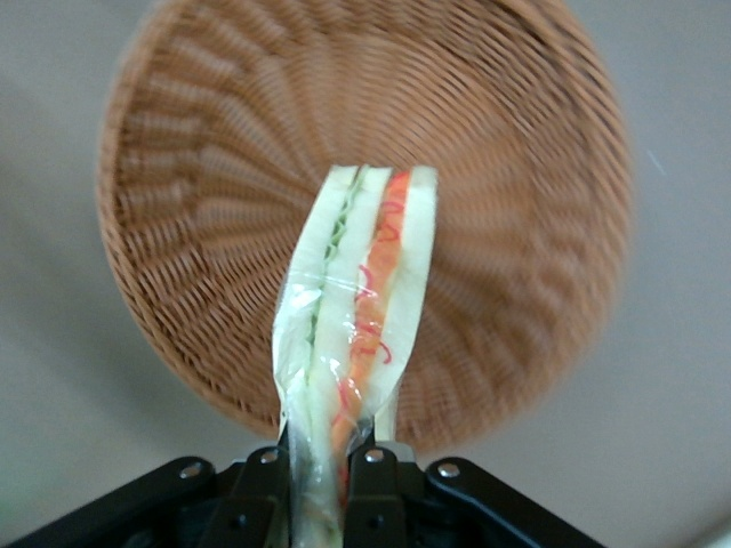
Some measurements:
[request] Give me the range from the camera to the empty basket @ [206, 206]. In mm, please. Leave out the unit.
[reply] 295
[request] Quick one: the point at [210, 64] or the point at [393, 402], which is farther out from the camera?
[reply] point at [210, 64]
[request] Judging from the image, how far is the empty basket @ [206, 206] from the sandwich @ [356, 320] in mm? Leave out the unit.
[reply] 188
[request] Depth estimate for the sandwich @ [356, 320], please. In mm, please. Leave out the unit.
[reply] 152
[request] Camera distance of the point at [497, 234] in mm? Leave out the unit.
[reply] 270
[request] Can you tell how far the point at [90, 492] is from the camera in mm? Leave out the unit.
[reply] 395
